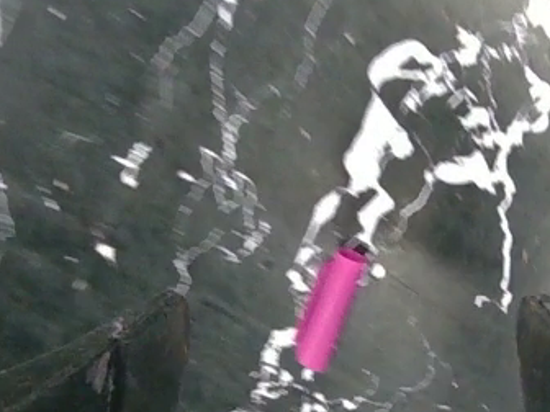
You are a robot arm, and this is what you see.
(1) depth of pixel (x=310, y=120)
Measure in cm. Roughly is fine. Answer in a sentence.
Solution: Pixel (x=310, y=120) appears at a camera distance of 23 cm.
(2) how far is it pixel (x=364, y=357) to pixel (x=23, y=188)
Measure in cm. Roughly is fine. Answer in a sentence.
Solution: The actual distance between pixel (x=364, y=357) and pixel (x=23, y=188) is close to 13 cm.
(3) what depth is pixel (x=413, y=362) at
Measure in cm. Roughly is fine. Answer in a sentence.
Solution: Seen from the camera, pixel (x=413, y=362) lies at a depth of 24 cm.
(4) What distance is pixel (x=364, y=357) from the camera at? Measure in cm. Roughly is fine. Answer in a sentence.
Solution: The distance from the camera to pixel (x=364, y=357) is 24 cm.
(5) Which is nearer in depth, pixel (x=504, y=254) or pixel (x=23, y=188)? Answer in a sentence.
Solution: From the camera's viewpoint, the closer of pixel (x=504, y=254) and pixel (x=23, y=188) is pixel (x=504, y=254).
